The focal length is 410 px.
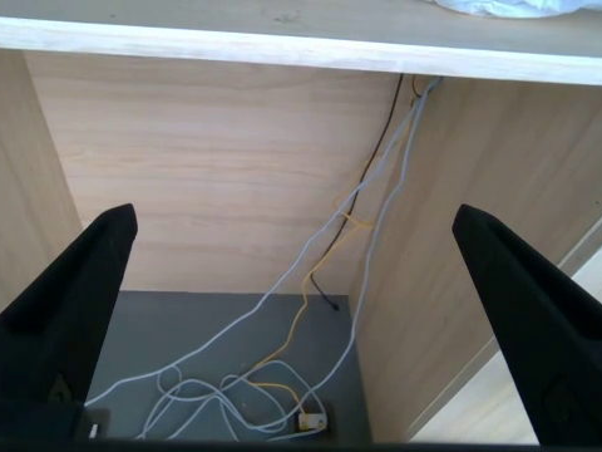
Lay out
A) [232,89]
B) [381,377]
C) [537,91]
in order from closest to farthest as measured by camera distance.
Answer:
[537,91] < [232,89] < [381,377]

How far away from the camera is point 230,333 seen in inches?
50.93

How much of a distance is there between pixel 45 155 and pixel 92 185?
0.147 m

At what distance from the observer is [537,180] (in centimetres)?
60.5

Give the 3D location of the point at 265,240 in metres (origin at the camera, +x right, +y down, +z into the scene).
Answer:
(-0.102, 0.045, 1.223)

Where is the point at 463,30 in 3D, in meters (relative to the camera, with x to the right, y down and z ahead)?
(0.096, -0.115, 0.261)

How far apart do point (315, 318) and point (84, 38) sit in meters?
1.242

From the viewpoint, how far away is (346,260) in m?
1.298

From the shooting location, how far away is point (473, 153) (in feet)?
2.471

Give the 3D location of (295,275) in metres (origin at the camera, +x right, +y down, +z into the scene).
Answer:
(-0.016, 0.160, 1.338)

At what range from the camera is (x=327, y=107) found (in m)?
0.939

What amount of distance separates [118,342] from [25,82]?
0.761m

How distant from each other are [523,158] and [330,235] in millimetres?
637

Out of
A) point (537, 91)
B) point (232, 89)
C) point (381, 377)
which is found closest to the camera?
point (537, 91)

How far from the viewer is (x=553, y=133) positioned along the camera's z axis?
0.584m

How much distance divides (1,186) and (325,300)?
96.7cm

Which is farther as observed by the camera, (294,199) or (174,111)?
(294,199)

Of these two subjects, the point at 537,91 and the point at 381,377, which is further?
the point at 381,377

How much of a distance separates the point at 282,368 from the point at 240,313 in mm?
222

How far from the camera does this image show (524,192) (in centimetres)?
62.9

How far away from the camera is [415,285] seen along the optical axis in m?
0.938

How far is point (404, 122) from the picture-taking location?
3.101 ft

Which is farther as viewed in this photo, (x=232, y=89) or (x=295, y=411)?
(x=295, y=411)
